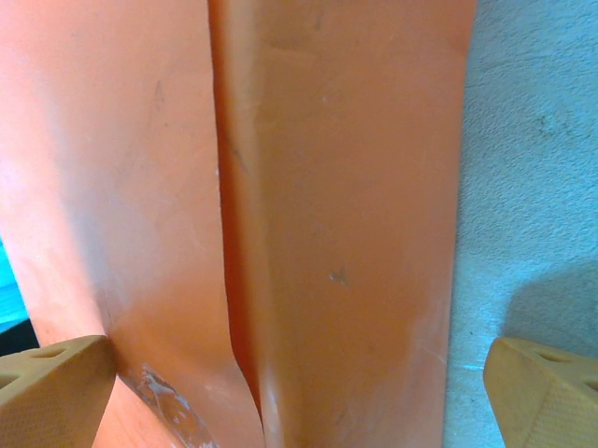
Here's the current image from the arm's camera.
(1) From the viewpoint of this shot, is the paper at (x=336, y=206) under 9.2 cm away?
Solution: yes
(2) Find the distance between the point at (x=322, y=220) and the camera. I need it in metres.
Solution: 0.062 m
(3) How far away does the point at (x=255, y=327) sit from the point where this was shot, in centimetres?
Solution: 6.1 cm
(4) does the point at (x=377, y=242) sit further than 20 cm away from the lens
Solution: no
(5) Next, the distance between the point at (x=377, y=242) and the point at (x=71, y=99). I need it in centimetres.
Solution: 6.9 cm
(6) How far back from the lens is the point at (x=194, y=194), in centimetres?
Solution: 6.1 cm
